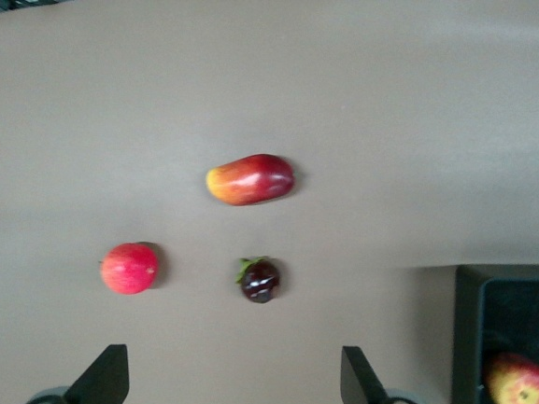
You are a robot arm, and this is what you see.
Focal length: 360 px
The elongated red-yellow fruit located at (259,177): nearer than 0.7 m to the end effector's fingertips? Yes
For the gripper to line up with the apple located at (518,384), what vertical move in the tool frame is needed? 0.154 m down
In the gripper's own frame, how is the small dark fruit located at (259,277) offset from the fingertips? 0.013 m right; 0.036 m down; 0.334 m forward
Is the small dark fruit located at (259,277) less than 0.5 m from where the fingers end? Yes
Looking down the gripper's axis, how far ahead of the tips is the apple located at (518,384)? 0.263 m
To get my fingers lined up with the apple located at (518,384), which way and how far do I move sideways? 0.330 m right
